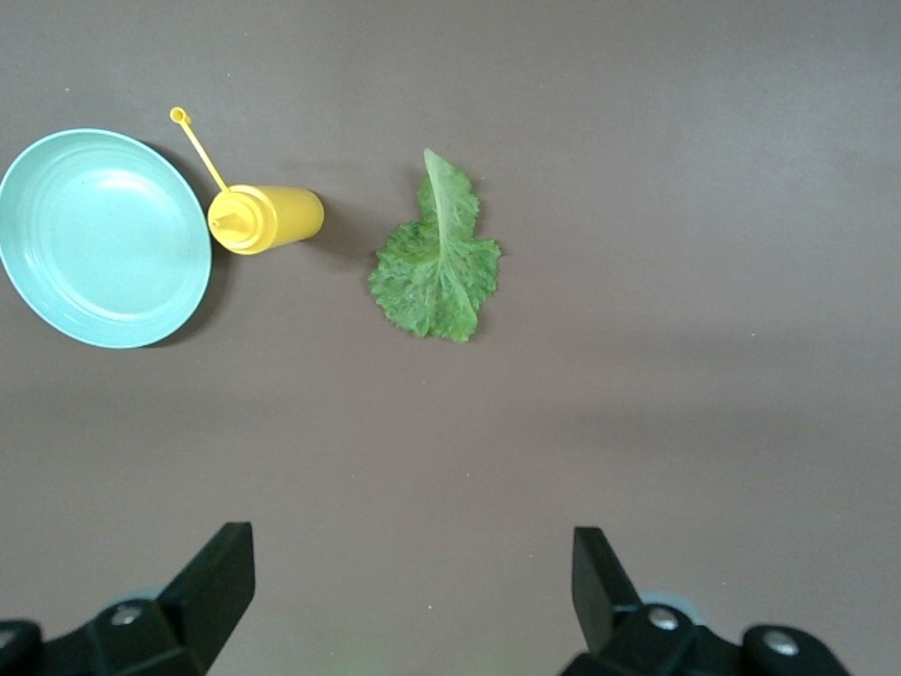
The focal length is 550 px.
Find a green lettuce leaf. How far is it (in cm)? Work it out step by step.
Location: (432, 278)
Edge pixels: (407, 329), (472, 195)
Size in the image = √((472 − 407)² + (329 − 195)²) = 149 px
Actual size ≈ 14.0 cm
Depth = focal length × actual size / size in the image = 550 × 14.0 / 149 = 51.7 cm
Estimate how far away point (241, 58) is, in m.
0.477
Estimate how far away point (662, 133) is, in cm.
48.4
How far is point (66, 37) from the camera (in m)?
0.476
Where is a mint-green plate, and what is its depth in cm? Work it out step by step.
Location: (104, 235)
Edge pixels: (105, 131), (105, 347)
Size in the image = 347 − 131 = 216 px
Actual size ≈ 19.8 cm
Depth = focal length × actual size / size in the image = 550 × 19.8 / 216 = 50.4 cm
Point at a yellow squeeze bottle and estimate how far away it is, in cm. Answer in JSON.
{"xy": [251, 218], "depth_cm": 36.2}
